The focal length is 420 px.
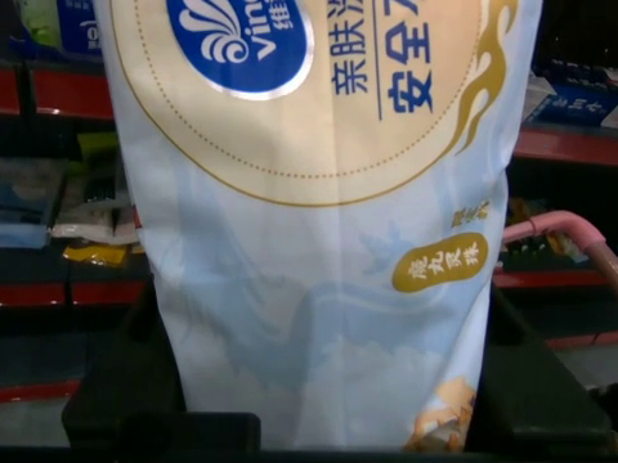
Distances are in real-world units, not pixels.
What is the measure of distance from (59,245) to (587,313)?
1703mm

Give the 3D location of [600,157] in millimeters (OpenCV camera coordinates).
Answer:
(460, -117, 722)

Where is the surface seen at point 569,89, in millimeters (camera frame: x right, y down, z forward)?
(367, -202, 641)

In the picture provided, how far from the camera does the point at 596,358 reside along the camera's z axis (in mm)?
1654

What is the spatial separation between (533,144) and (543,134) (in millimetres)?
20

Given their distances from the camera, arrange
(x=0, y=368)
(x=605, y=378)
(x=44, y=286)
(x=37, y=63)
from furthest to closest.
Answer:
1. (x=605, y=378)
2. (x=0, y=368)
3. (x=44, y=286)
4. (x=37, y=63)

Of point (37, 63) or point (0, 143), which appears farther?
point (0, 143)

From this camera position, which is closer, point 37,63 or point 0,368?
point 37,63

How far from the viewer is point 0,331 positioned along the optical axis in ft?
3.19

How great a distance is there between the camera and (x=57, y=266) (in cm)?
69.8

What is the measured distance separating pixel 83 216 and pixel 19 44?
377mm

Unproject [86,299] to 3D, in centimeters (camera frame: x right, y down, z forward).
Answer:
(-38.3, 11.7, 71.1)

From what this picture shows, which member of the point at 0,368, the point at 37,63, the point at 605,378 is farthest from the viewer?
the point at 605,378

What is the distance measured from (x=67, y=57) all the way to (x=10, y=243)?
0.44 m

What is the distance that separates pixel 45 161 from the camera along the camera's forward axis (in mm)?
756

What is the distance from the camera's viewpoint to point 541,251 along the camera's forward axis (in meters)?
1.16

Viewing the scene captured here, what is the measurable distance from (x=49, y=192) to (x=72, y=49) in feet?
1.41

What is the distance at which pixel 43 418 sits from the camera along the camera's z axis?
96.7 cm

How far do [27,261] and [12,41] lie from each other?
0.42 meters

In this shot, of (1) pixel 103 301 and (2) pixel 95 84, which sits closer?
(2) pixel 95 84

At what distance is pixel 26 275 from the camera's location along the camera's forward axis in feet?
2.21

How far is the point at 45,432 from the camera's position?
37.64 inches

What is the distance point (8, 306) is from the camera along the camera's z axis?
667 mm
